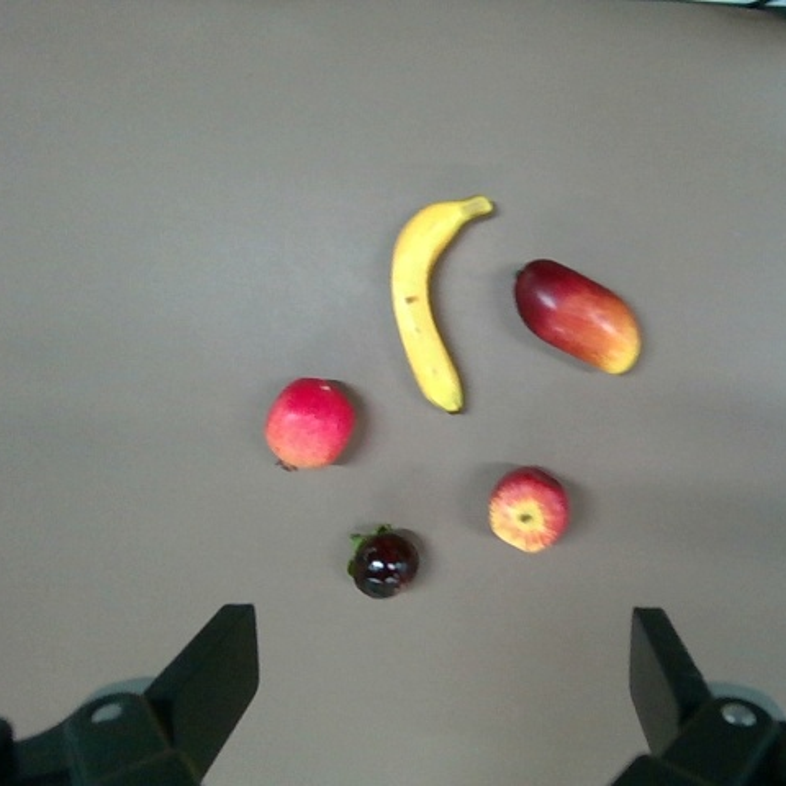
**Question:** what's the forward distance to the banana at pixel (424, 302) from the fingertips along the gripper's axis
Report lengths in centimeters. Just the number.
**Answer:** 39.8

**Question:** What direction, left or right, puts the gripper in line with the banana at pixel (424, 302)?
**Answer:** left

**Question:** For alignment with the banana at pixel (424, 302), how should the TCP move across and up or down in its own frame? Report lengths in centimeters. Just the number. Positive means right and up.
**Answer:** -4.1, 11.3

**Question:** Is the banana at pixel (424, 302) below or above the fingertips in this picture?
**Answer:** above

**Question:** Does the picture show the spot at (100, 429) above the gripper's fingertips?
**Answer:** yes

